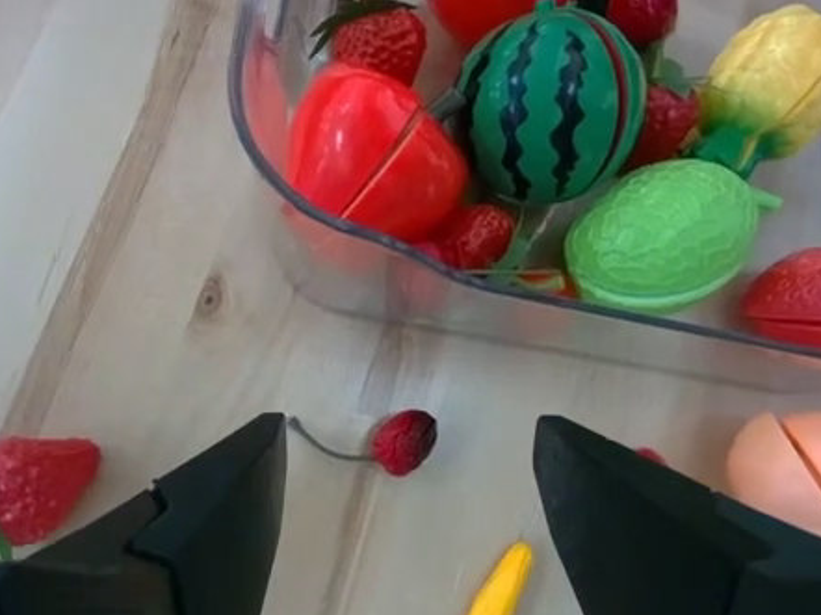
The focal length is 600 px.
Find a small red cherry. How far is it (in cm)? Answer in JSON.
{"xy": [405, 441], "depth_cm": 19.6}
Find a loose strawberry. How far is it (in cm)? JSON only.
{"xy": [34, 482], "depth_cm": 16.9}
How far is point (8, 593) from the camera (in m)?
0.035
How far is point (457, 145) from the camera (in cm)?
19.4
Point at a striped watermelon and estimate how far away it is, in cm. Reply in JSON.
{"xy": [550, 106], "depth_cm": 17.6}
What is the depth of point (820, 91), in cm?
21.2
